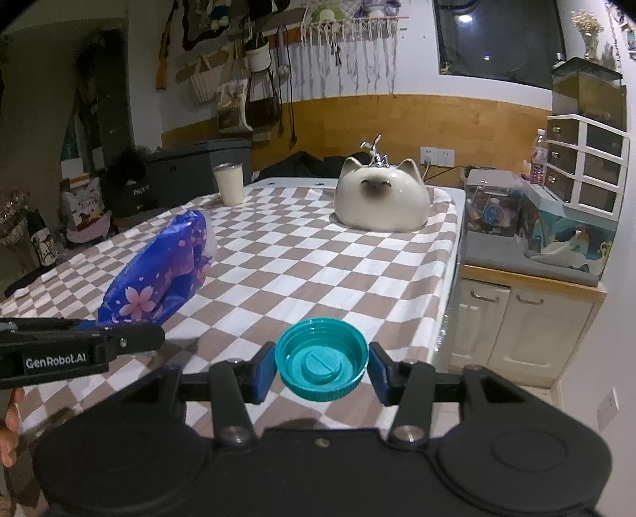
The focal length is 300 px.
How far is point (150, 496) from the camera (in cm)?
3.2
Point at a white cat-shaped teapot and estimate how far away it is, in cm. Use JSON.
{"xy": [378, 196], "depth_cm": 47.6}
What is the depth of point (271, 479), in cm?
4.3
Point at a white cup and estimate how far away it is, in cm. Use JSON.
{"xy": [228, 175], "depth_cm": 68.9}
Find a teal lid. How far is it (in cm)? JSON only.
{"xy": [321, 356], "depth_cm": 13.8}
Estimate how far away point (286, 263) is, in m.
0.414
